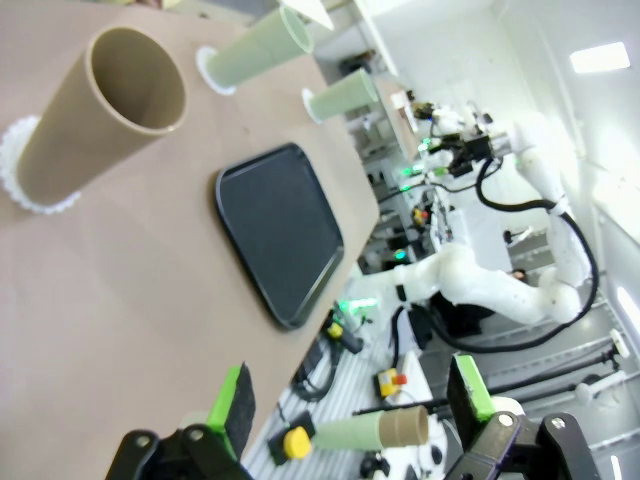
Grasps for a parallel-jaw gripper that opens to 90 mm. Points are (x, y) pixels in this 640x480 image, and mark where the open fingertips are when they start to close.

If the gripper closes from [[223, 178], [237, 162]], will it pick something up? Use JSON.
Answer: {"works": false, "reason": "too_narrow"}

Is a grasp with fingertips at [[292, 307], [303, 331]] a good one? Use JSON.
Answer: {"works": true}

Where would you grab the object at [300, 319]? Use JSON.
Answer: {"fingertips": [[228, 159], [237, 178]]}

